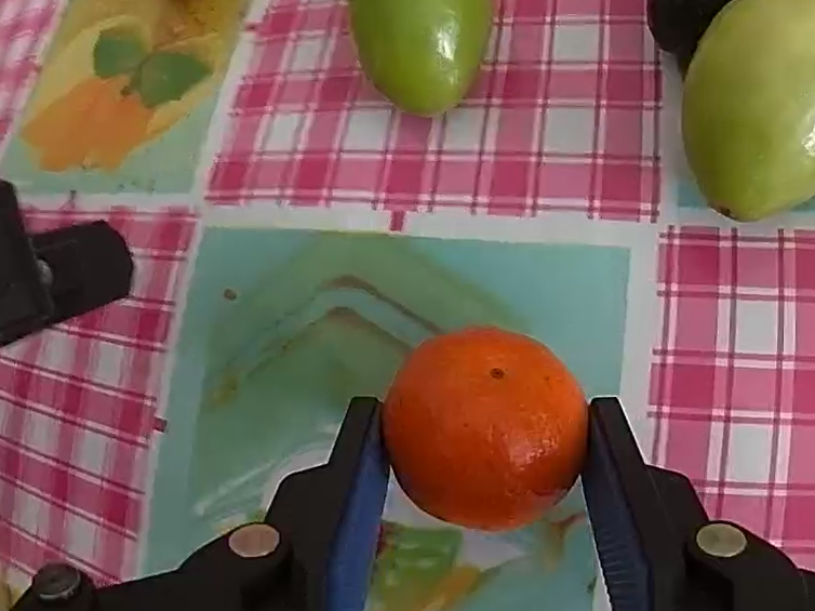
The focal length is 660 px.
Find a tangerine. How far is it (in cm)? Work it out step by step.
Position in the image: (483, 413)
Opposite edges: (383, 428), (586, 428)
Span in the image = 586 - 383 = 203 px
Physical span: about 3.5 cm
Distance from the camera = focal length * physical span / span in the image = 660 * 3.5 / 203 = 11.4 cm
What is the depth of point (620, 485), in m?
0.091
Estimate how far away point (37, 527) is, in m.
0.158
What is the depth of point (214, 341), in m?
0.162
